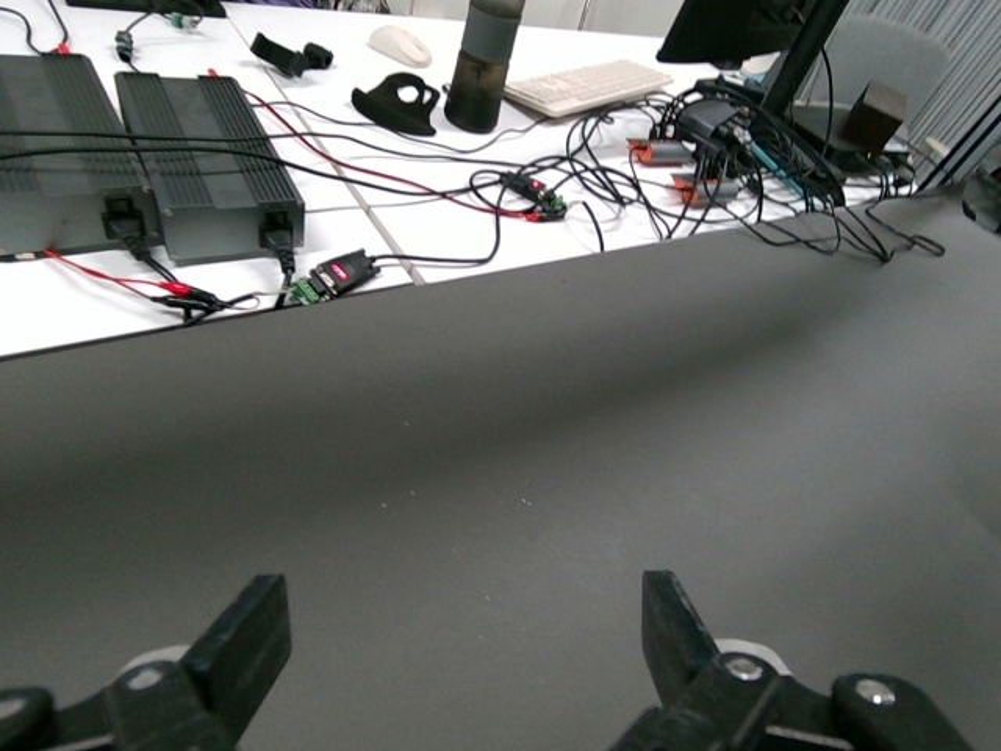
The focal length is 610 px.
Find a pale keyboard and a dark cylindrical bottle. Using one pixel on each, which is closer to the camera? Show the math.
Pale keyboard: pixel (557, 94), depth ≈ 98.6 cm
Dark cylindrical bottle: pixel (498, 38), depth ≈ 78.2 cm
Comparison: 78.2 < 98.6
Closer to the camera: dark cylindrical bottle
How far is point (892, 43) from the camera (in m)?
1.876
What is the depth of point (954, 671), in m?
0.463
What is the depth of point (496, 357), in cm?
55.8
